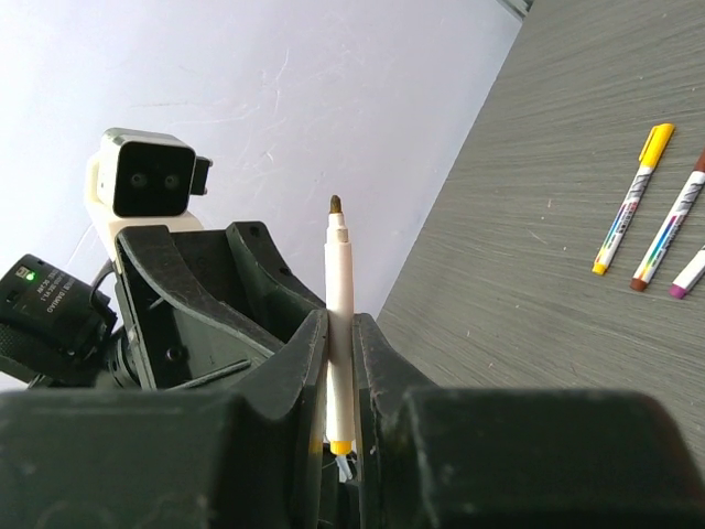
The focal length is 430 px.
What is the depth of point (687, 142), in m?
0.351
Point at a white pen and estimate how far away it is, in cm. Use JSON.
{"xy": [338, 250], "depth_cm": 14.3}
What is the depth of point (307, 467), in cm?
6.8
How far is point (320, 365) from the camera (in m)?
0.098
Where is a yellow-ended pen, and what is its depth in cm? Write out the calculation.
Location: (662, 132)
Endpoints: (594, 272), (665, 123)
Apparent size = sqrt((665 - 594)^2 + (272 - 123)^2) = 165 px
True size ≈ 14.1 cm
Depth = focal length * true size / apparent size = 430 * 14.1 / 165 = 36.7 cm
